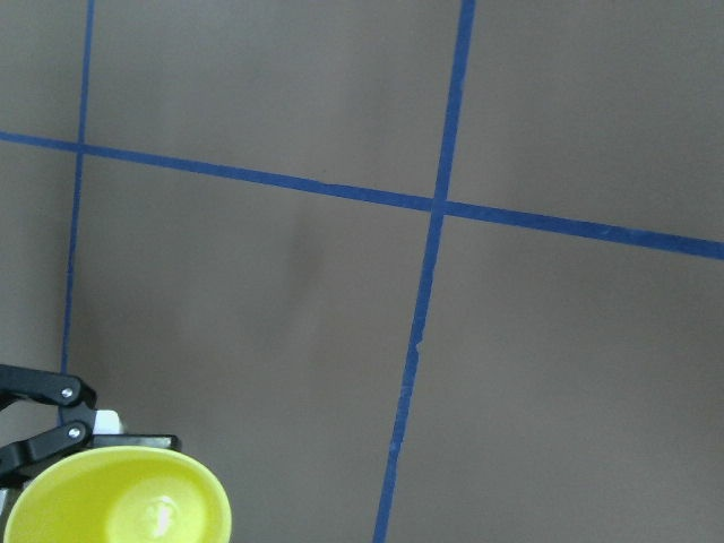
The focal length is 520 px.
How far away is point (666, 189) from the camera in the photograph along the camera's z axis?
31.1 cm

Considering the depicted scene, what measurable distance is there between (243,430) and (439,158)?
295mm

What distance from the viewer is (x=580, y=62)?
32.8 centimetres

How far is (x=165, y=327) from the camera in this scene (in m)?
0.51

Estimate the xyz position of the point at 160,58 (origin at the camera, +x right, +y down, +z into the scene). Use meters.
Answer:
(-0.192, -0.201, 0.495)

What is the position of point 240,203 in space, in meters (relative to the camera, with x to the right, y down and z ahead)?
(-0.107, -0.058, 0.458)

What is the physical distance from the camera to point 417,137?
0.38 meters

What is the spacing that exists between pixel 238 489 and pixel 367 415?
0.16m

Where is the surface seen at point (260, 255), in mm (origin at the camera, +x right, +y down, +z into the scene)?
(-88, -13, 452)

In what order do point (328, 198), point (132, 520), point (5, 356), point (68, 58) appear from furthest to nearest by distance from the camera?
point (5, 356), point (68, 58), point (328, 198), point (132, 520)

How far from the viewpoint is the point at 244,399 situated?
0.47 m

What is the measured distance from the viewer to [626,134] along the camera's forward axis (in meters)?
0.32

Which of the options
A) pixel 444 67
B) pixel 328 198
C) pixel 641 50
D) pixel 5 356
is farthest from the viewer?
pixel 5 356

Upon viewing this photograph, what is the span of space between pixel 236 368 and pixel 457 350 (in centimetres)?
20.8

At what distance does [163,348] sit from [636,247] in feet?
1.39

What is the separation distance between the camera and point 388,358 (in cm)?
40.1

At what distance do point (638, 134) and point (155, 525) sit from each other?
0.34 meters

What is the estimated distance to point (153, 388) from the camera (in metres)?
0.52

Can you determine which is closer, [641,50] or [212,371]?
[641,50]

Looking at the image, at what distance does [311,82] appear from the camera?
419 mm

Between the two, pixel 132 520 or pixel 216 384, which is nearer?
pixel 132 520

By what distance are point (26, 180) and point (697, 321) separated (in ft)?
2.19
